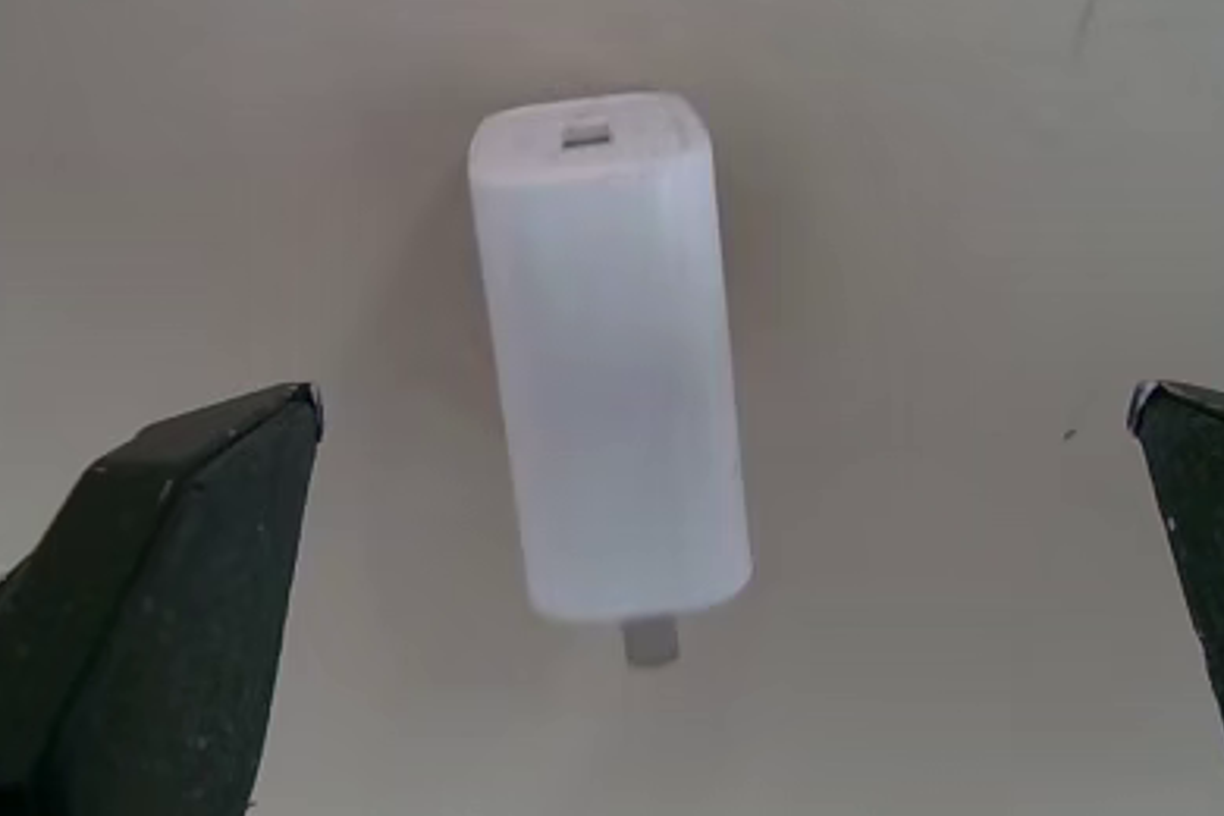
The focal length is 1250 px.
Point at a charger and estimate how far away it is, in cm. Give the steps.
Pixel: (613, 353)
Opposite edges: (500, 396), (731, 367)
Size in the image = √((731 − 500)² + (396 − 367)²) = 233 px
True size ≈ 2.3 cm
Distance = focal length × true size ÷ size in the image = 1250 × 2.3 ÷ 233 = 12.3 cm
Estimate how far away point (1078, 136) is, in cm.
14.8
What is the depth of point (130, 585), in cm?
6.6
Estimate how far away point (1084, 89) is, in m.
0.146
